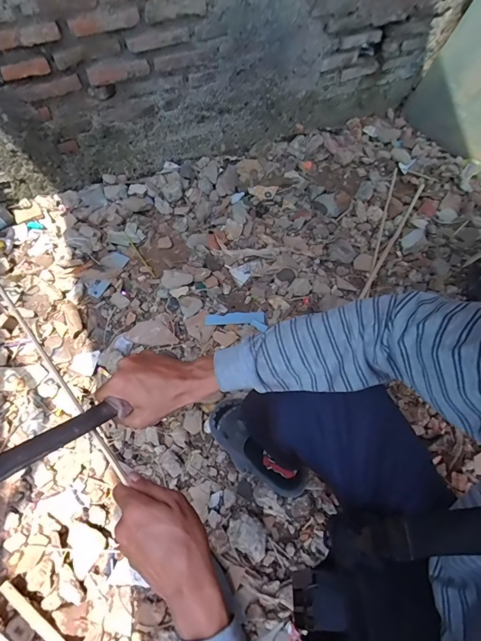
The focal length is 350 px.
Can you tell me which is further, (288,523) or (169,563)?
(288,523)

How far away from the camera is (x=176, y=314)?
47.78 inches

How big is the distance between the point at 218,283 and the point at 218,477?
653mm

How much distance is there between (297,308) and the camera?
1.250 meters

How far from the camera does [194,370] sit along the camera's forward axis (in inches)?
17.97

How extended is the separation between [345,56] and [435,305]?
187.6cm

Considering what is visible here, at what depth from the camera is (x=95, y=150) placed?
4.743ft

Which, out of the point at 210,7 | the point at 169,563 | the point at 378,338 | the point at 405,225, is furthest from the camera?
the point at 405,225

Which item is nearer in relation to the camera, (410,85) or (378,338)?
(378,338)

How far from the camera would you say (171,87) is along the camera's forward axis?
1.410 m

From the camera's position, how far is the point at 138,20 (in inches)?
47.25

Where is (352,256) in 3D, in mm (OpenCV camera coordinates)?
(442, -252, 1395)

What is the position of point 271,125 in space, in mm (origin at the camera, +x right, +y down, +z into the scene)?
(152, -955, 1719)

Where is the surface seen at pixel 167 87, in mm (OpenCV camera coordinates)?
(-290, -930, 1404)

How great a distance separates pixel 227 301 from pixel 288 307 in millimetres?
218

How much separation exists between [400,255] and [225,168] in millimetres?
871

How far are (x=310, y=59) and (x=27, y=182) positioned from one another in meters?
1.365

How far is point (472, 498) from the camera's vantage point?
0.367m

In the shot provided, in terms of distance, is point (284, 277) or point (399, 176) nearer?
point (284, 277)

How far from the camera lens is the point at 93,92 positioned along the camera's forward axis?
130.7cm

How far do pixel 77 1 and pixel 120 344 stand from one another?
1.077 metres

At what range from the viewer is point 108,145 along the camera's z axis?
1.448 m

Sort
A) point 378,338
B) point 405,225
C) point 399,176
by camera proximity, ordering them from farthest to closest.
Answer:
1. point 399,176
2. point 405,225
3. point 378,338
